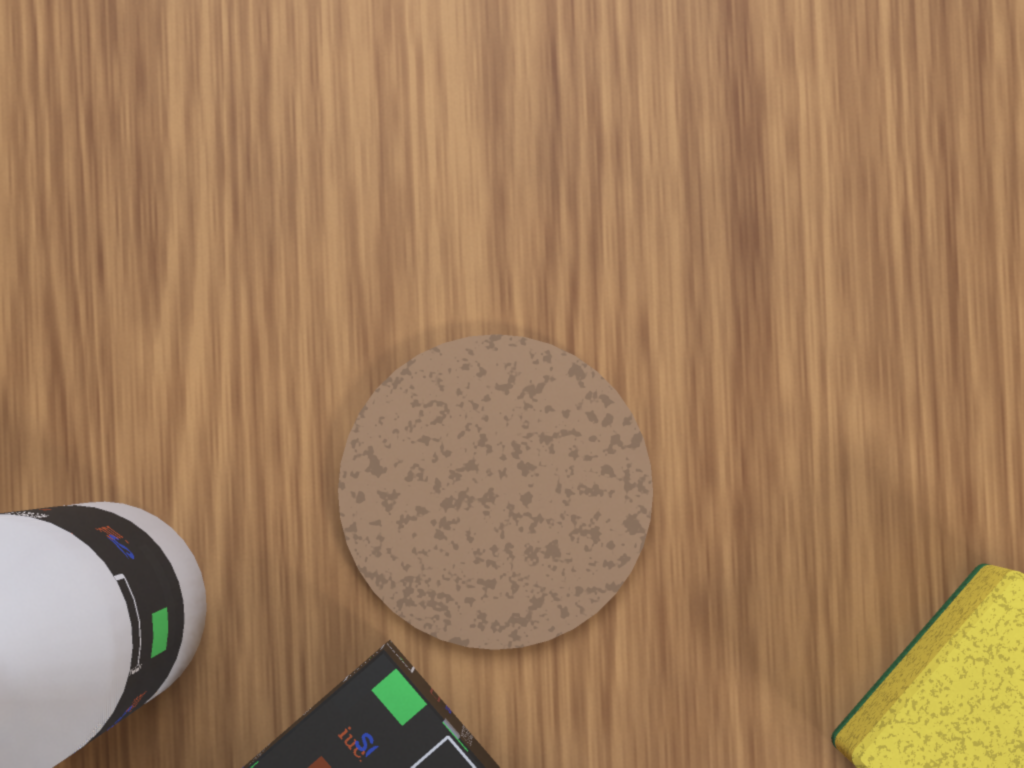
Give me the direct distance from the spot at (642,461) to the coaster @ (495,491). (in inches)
1.7 inches.
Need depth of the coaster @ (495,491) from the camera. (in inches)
23.1 inches.
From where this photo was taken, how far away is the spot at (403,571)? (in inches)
23.0 inches.
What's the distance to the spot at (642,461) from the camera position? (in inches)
23.1 inches.
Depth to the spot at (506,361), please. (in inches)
23.1 inches.
